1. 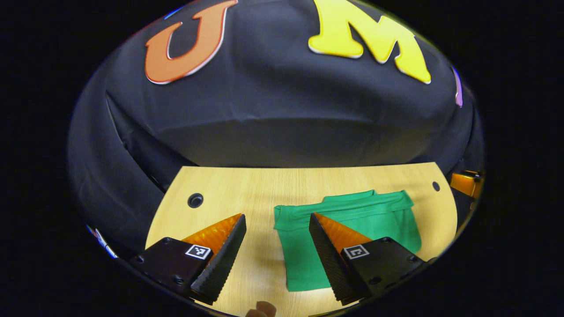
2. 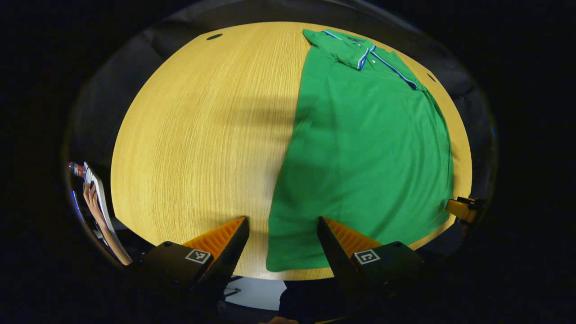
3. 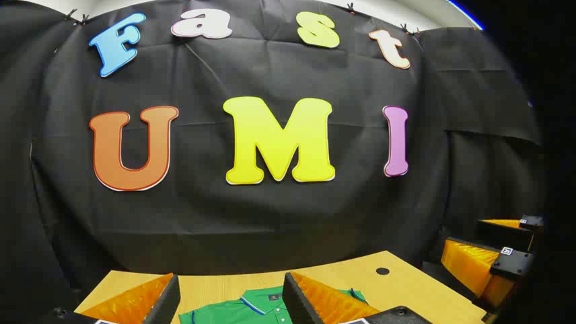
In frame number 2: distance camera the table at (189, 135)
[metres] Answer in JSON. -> {"estimate_m": 0.173}
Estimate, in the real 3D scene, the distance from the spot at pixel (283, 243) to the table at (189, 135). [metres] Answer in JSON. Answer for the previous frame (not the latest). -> {"estimate_m": 0.215}
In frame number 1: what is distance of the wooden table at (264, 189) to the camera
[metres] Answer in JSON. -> {"estimate_m": 0.326}
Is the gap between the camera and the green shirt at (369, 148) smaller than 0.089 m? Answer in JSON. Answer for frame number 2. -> {"estimate": false}
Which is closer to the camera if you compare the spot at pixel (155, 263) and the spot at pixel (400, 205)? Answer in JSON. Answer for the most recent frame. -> {"estimate": "spot at pixel (155, 263)"}
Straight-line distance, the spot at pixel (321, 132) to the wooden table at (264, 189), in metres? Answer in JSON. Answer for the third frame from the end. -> {"estimate_m": 0.194}
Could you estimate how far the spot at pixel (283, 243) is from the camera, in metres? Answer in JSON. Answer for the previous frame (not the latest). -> {"estimate_m": 0.158}
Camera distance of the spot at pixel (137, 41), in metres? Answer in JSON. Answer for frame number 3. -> {"estimate_m": 0.508}
